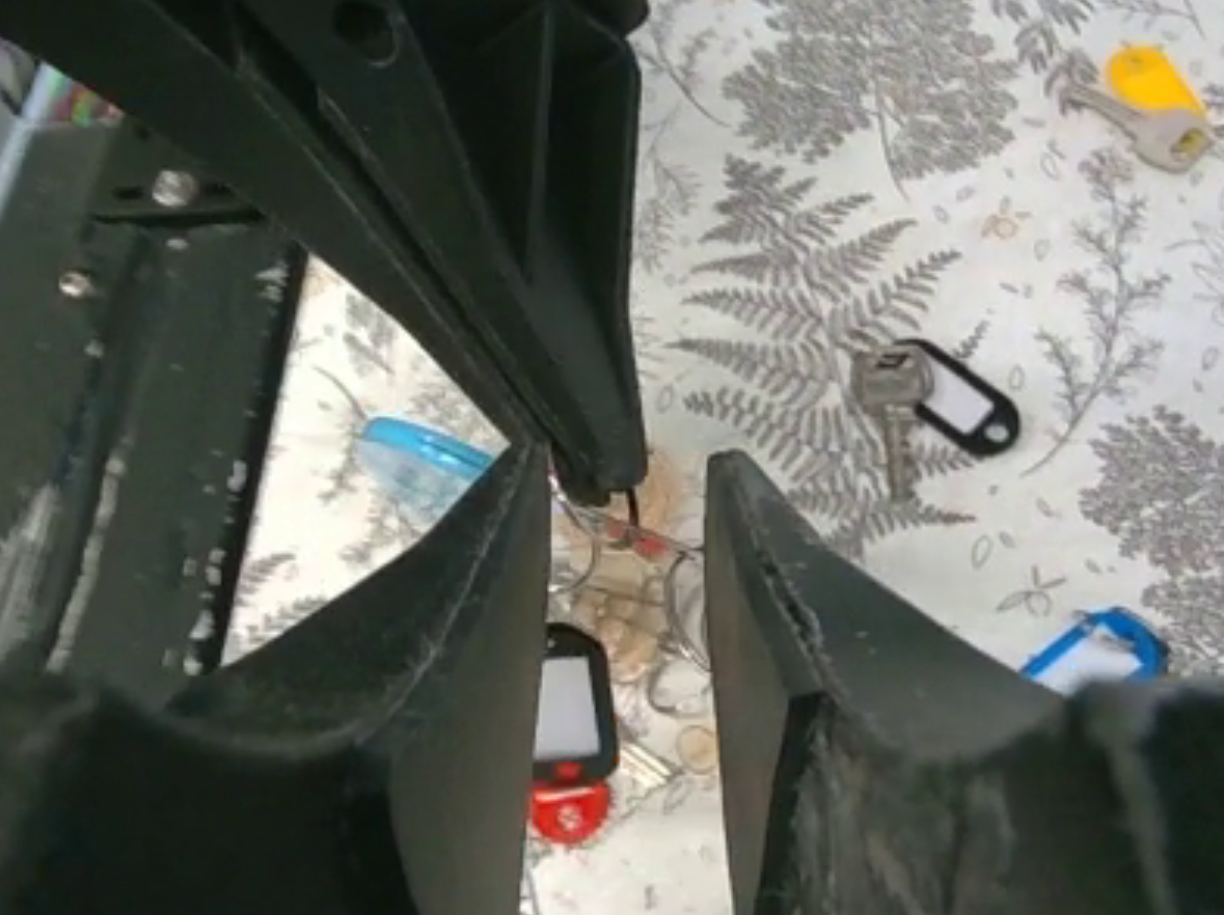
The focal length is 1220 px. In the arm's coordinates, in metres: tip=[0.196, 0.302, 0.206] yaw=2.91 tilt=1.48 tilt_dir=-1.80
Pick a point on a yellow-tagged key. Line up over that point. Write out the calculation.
Yellow-tagged key: at (1141, 79)
Going straight down, the gripper lands at: (704, 840)
Offset right in the image ~ 0.165 m
Offset up in the image ~ 0.252 m
Image right, in the arm's axes = (cos(yaw), sin(yaw)) = (cos(2.91), sin(2.91)) = (-0.973, 0.230)
Image up, in the arm's axes = (-sin(yaw), cos(yaw)) = (-0.230, -0.973)
Move = offset right * image right + offset up * image up = 0.165 * (-0.973, 0.230) + 0.252 * (-0.230, -0.973) = (-0.219, -0.207) m
Target = tip + move = (0.196, 0.302) + (-0.219, -0.207) = (-0.023, 0.095) m
Length of the move = sqrt((-0.219)**2 + (-0.207)**2) = 0.301 m
Lined up to begin with (within 0.02 m)? 0.301 >= 0.02, so no
